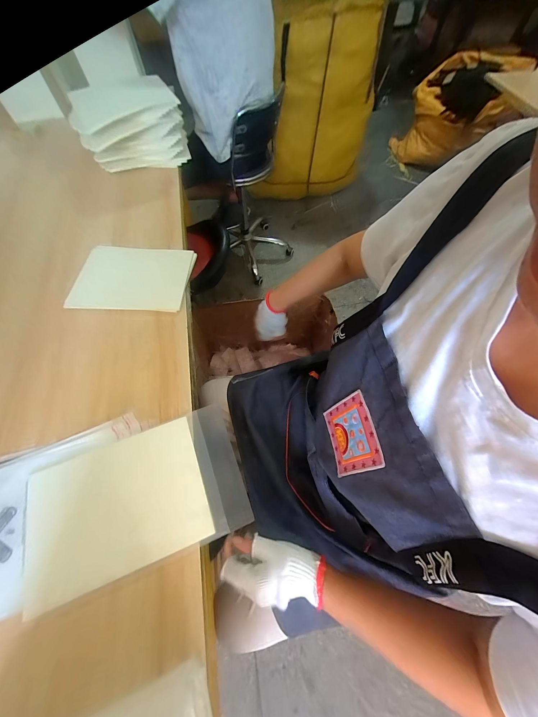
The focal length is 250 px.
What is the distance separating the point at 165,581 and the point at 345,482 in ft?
0.94

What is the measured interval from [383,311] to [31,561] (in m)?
0.57

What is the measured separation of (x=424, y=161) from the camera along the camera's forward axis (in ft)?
6.62

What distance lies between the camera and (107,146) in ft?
2.09

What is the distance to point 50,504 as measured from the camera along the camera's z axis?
0.38 metres

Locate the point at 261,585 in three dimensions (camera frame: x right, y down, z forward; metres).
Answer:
(-0.010, 0.298, 0.326)

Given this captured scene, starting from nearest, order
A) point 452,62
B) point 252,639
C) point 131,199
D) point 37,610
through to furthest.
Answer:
point 37,610 < point 252,639 < point 131,199 < point 452,62

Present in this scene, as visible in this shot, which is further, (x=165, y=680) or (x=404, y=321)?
(x=165, y=680)

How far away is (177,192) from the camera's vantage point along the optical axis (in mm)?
755

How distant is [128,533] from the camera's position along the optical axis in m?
0.37

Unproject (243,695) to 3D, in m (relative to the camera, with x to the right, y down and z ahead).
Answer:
(-0.085, 1.115, 0.824)

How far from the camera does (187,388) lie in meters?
0.48

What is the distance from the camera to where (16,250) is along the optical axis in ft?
2.49

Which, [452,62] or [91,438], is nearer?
[91,438]

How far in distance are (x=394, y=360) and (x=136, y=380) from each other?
1.515ft

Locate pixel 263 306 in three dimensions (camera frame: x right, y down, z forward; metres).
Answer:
(-0.014, -0.128, 0.617)

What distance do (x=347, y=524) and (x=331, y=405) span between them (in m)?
0.22

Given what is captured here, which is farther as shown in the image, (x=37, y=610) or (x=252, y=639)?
(x=252, y=639)

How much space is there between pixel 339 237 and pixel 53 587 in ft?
7.34

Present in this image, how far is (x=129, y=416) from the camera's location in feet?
1.43

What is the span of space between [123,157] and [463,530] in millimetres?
1001

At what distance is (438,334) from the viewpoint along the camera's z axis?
194 millimetres

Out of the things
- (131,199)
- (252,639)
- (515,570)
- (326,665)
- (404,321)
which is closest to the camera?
(515,570)
